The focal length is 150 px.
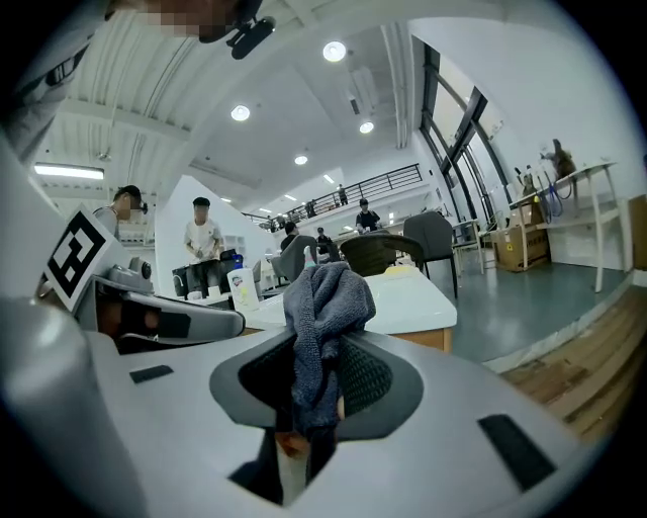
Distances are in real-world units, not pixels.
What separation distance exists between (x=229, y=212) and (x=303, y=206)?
327.1cm

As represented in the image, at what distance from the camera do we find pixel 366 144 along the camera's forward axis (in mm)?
5303

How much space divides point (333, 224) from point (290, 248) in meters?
5.613

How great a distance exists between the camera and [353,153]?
5738 mm

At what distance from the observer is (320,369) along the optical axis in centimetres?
7.9

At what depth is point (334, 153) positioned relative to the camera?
5.635 metres

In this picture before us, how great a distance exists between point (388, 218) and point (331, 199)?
2584 mm

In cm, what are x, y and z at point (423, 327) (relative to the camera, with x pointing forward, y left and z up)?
(18.9, -14.9, -10.7)

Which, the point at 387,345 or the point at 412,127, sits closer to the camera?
the point at 387,345

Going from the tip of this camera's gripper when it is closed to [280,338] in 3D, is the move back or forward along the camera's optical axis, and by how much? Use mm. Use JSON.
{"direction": "back", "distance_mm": 28}

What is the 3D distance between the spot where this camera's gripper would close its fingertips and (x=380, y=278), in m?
0.482

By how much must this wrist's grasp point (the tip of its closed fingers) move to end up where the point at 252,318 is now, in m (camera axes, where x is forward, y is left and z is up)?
(0.269, 0.182, -0.118)

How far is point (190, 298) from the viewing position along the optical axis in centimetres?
121.1

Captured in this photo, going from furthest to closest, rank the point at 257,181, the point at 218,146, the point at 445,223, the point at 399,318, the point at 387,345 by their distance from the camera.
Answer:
the point at 257,181
the point at 218,146
the point at 445,223
the point at 399,318
the point at 387,345

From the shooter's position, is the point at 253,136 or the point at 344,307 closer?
the point at 344,307

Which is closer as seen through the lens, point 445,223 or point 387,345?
point 387,345

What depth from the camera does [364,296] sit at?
0.096 m

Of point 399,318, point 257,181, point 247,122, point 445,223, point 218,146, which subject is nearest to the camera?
point 399,318

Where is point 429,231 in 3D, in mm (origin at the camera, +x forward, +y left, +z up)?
(1154, -925, 207)

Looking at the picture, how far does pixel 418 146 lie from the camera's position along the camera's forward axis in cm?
429.5

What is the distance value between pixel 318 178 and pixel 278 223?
274.5 centimetres

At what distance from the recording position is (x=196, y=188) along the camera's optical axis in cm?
342.0

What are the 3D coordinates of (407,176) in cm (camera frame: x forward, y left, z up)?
(516.7, -338.3, 309.7)

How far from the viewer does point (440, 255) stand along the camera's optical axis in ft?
3.779

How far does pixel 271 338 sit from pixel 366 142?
23.354 ft

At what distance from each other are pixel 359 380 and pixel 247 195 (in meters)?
7.742

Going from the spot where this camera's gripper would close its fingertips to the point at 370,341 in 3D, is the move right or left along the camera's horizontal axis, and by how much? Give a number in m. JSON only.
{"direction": "right", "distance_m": 0.032}
